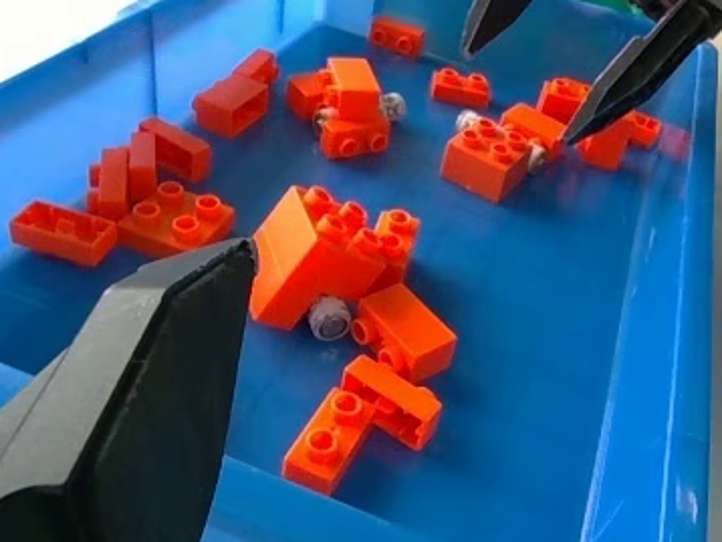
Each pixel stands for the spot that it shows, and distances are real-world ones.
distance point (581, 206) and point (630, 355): The distance from point (581, 206) to point (630, 355) is 105 mm.
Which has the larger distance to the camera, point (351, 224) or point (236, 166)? Of point (351, 224) and point (236, 166), the more remote from the camera is point (236, 166).
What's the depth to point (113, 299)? Point (113, 299) appears at a camera distance of 81 mm.
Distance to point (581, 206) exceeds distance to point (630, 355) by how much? The depth gap between point (630, 355) and the farther point (581, 206) is 87 mm.
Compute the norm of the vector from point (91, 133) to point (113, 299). The Euclidean distance from point (91, 133) to point (113, 299) measures 239 mm.
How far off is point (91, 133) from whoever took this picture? The distance from the camera to point (91, 133) is 302 mm.
